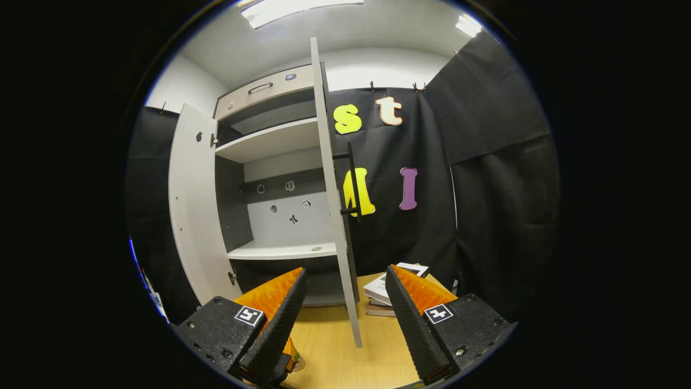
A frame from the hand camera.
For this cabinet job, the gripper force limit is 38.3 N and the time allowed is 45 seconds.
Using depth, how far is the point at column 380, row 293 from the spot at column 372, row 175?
about 67.9 cm

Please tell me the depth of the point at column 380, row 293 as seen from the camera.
about 46.4 cm

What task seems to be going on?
Opening or closing a cabinet door

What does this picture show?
A fisheye view from a two-fingered gripper facing an open, mostly empty cabinet on a wooden surface, with colourful letters on a black cloth backdrop.

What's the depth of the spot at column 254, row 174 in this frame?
about 74.8 cm

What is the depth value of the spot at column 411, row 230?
about 96.7 cm

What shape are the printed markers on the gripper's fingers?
Square

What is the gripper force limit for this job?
The gripper force limit is 38.3 N.

